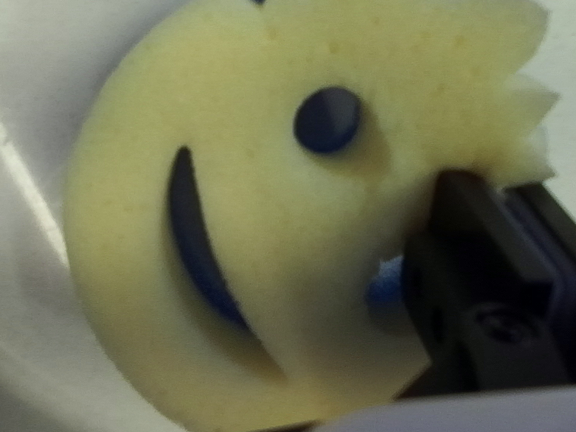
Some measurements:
Which lies at a shorter distance from the camera: point <32, 133> or point <521, 242>? Point <521, 242>.
Please compare point <443, 359> and point <243, 127> and say which is nearer to the camera. Point <443, 359>.
how far between point <443, 359> and point <32, 133> 11.3 cm.
